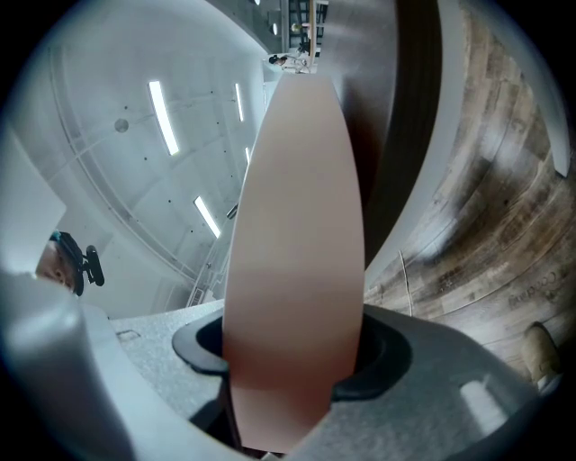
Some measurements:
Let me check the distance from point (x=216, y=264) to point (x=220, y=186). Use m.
2.75 meters

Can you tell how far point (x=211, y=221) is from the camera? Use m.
2.98 meters

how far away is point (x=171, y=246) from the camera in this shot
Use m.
2.62 meters

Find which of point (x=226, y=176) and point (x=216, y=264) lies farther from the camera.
point (x=226, y=176)

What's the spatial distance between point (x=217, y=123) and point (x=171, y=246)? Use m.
4.06 meters

